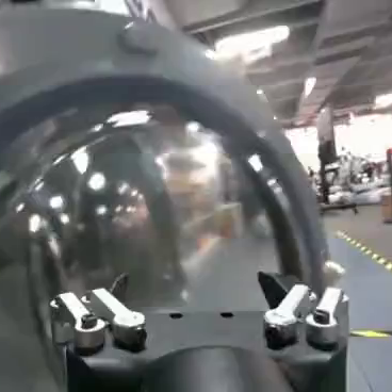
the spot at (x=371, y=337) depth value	1.42 m
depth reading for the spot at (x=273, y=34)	6.36 m
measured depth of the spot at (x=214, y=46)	6.82 m
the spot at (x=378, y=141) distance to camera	7.94 m
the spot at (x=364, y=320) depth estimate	1.60 m
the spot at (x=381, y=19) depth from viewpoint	6.49 m
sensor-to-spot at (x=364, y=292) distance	2.00 m
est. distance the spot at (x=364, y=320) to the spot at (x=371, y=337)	0.19 m
